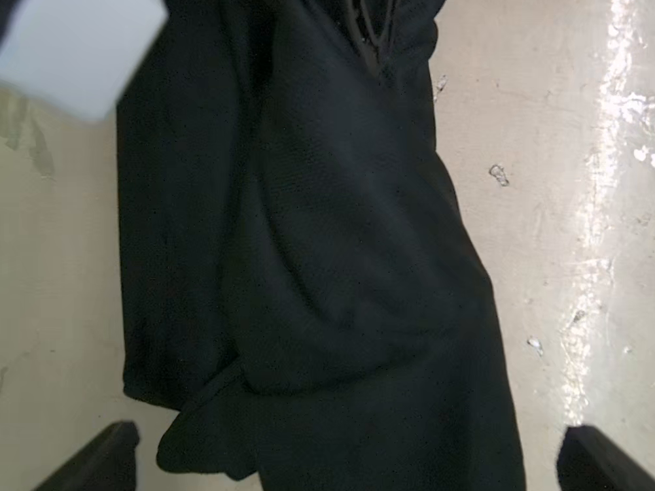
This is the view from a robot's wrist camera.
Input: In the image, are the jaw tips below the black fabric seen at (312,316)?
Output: yes
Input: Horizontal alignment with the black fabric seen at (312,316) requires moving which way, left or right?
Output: left
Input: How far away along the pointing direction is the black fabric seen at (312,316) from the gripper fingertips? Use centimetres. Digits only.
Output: 5.8
